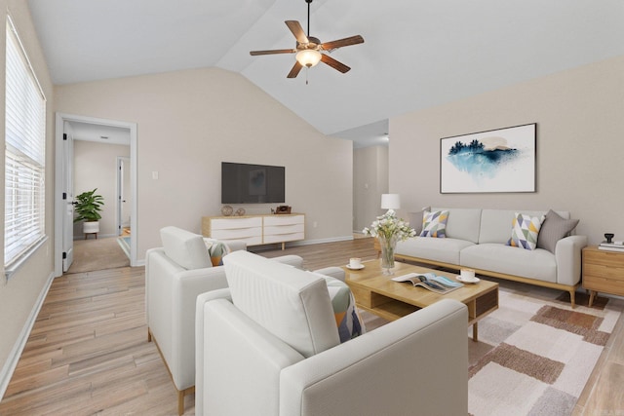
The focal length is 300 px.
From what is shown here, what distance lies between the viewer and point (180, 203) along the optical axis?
4.86 m

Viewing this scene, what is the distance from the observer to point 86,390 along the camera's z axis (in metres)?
1.62

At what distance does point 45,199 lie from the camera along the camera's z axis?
10.8ft

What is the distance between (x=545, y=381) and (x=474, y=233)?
2.55m

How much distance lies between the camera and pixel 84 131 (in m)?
6.24

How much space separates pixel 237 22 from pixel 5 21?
2419 millimetres

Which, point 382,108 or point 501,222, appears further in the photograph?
point 382,108

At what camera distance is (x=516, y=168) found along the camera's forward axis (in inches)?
154

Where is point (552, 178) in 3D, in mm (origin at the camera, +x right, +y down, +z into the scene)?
(2887, -351, 3613)

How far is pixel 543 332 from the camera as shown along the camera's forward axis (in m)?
2.25

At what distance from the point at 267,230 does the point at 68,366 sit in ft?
12.3

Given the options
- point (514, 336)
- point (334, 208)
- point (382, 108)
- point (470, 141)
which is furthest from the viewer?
point (334, 208)

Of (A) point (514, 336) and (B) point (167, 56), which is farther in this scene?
(B) point (167, 56)

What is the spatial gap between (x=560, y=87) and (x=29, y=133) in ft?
17.8

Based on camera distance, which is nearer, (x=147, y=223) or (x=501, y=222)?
(x=501, y=222)

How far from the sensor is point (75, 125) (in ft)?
18.4

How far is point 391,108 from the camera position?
514cm

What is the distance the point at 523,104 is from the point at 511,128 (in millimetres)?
299

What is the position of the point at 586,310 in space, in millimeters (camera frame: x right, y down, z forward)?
(2488, 928, 2727)

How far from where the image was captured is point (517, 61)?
3.56m

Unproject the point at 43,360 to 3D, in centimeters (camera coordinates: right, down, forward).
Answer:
(-170, 97, 190)

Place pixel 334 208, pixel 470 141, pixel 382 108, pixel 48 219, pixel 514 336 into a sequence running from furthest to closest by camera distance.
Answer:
pixel 334 208 → pixel 382 108 → pixel 470 141 → pixel 48 219 → pixel 514 336

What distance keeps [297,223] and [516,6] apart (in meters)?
4.37
